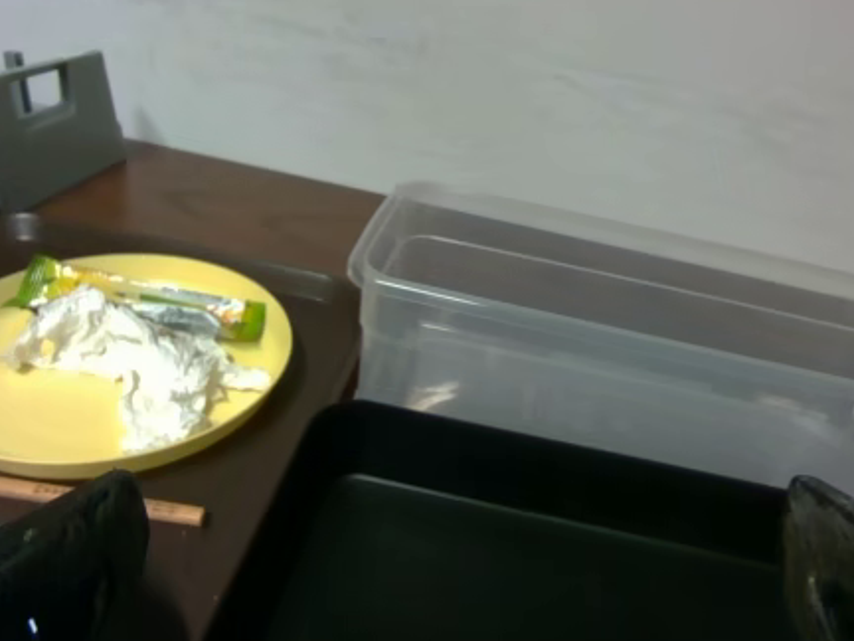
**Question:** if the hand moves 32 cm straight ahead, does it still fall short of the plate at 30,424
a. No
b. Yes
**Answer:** a

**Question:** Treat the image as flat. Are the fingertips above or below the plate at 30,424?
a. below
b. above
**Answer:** a

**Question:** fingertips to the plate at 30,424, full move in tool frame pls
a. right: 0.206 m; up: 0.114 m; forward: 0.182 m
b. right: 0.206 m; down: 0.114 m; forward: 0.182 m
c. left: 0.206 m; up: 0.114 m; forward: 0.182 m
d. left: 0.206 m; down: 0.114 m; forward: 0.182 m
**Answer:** d

